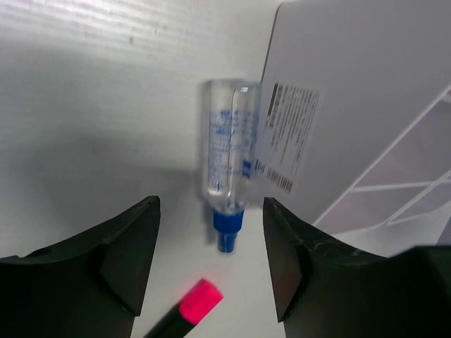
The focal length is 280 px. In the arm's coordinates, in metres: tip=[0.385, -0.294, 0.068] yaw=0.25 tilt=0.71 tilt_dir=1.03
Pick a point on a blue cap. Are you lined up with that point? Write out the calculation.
Blue cap: at (227, 224)
Where the gripper would land if lowered vertically: (173, 170)
Offset right in the image ≈ 0.030 m
Offset up in the image ≈ -0.041 m
Image right, in the arm's axes = (cos(yaw), sin(yaw)) = (cos(0.25), sin(0.25)) = (0.969, 0.247)
Image up, in the arm's axes = (-sin(yaw), cos(yaw)) = (-0.247, 0.969)
Move = offset right · image right + offset up · image up = 0.030 · (0.969, 0.247) + (-0.041) · (-0.247, 0.969) = (0.039, -0.032) m
Target = tip + move = (0.385, -0.294) + (0.039, -0.032) = (0.424, -0.326) m
Length of the move = √(0.039² + (-0.032)²) = 0.050 m
Lined up (within 0.02 m)? 0.050 ≥ 0.02, so no
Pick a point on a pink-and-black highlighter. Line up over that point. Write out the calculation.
Pink-and-black highlighter: at (204, 296)
Where the gripper would land if lowered vertically: (173, 170)
Offset right in the image ≈ 0.016 m
Offset up in the image ≈ -0.116 m
Image right, in the arm's axes = (cos(yaw), sin(yaw)) = (cos(0.25), sin(0.25)) = (0.969, 0.247)
Image up, in the arm's axes = (-sin(yaw), cos(yaw)) = (-0.247, 0.969)
Move = offset right · image right + offset up · image up = 0.016 · (0.969, 0.247) + (-0.116) · (-0.247, 0.969) = (0.044, -0.108) m
Target = tip + move = (0.385, -0.294) + (0.044, -0.108) = (0.429, -0.402) m
Length of the move = √(0.044² + (-0.108)²) = 0.117 m
Lined up already (within 0.02 m)? 0.117 ≥ 0.02, so no
